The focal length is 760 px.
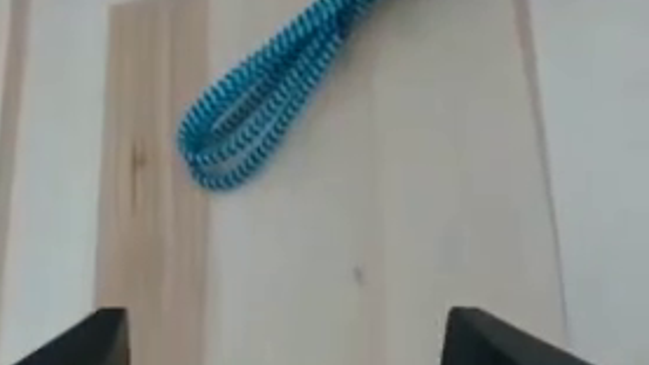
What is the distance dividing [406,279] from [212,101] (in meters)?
0.07

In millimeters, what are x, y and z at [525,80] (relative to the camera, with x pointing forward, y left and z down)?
(210, -52, -27)

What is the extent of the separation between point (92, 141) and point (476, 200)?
0.405 ft

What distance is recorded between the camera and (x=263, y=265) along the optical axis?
21.4cm

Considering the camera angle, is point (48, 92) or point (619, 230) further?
point (48, 92)

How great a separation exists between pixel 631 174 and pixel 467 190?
1.51 inches

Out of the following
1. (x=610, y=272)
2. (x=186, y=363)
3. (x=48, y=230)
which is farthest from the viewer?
(x=48, y=230)

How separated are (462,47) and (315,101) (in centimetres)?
4.3

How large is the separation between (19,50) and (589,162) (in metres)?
0.19

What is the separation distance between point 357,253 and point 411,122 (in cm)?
3.9

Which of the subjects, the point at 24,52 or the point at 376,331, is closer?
the point at 376,331

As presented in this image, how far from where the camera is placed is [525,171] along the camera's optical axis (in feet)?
0.67

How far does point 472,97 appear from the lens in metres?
0.21

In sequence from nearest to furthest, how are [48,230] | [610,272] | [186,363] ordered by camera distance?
[610,272], [186,363], [48,230]

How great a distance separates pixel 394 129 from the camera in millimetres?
216

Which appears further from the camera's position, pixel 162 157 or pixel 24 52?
pixel 24 52

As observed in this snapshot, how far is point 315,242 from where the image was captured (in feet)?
0.70

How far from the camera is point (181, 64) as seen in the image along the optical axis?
0.794 ft

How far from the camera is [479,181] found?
0.20 metres

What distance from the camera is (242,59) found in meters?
0.24

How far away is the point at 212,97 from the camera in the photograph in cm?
22.2

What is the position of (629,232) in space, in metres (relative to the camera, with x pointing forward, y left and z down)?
(0.192, -0.071, 0.012)

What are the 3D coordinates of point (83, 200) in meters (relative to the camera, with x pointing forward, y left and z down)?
(0.237, 0.079, 0.006)
